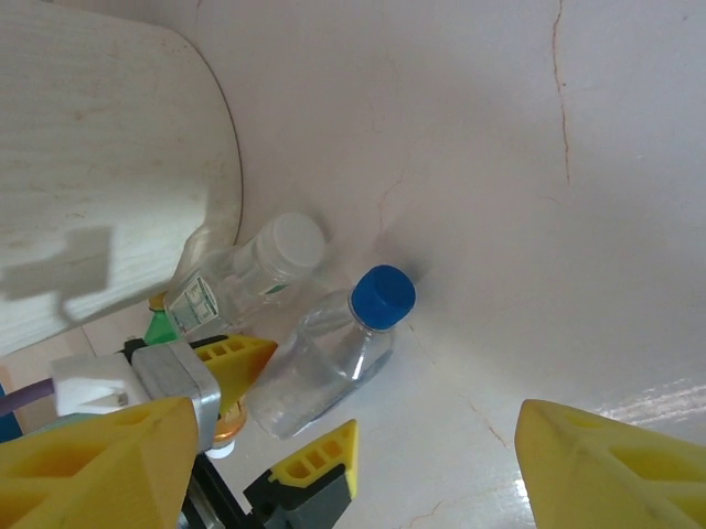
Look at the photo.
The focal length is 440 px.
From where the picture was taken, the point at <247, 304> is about 11.6 in away.
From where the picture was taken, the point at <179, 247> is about 12.2 in away.
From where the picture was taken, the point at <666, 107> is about 6.1 in away.
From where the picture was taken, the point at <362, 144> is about 9.8 in away.
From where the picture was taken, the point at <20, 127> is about 8.7 in away.
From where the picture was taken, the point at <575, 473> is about 2.8 in away.
